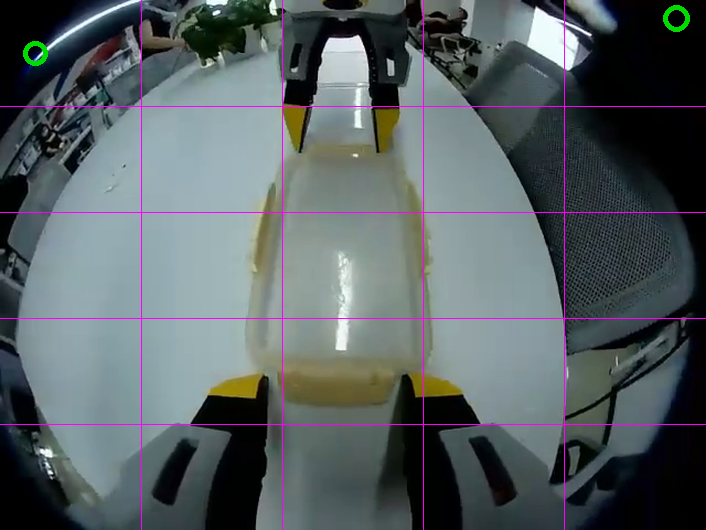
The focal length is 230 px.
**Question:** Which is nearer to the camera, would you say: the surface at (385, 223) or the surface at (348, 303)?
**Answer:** The surface at (348, 303).

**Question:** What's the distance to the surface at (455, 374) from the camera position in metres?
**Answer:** 0.122 metres.

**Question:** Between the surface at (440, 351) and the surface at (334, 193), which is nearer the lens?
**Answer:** The surface at (440, 351).

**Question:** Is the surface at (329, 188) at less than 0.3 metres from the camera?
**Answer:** Yes.

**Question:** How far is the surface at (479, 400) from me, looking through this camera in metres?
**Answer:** 0.113 metres.

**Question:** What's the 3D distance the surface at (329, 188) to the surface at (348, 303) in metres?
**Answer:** 0.097 metres.

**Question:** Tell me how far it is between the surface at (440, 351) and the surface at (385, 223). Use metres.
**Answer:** 0.097 metres.

